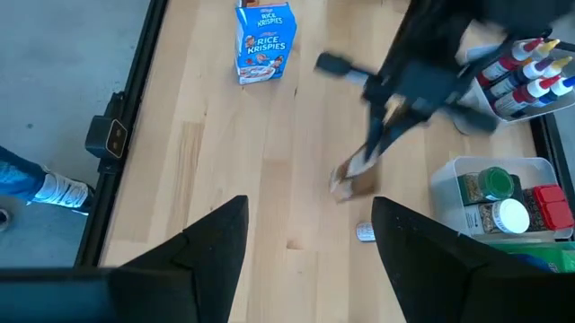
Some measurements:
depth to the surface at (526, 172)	496 millimetres
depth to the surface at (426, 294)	73 millimetres
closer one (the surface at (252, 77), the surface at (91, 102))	The surface at (252, 77)
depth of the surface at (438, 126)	532 millimetres
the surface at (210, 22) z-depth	503 millimetres
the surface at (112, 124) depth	365 millimetres
